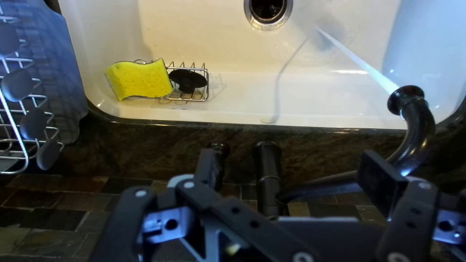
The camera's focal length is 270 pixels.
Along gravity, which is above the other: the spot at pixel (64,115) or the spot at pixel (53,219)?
The spot at pixel (53,219)

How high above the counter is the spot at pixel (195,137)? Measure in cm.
About 0.0cm

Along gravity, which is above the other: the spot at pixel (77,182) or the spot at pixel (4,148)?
The spot at pixel (4,148)

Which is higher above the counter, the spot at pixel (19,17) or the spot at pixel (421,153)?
The spot at pixel (421,153)

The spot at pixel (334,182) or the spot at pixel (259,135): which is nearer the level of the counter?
The spot at pixel (259,135)

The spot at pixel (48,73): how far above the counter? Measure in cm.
About 3.2cm

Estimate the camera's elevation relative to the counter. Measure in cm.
About 45.9cm

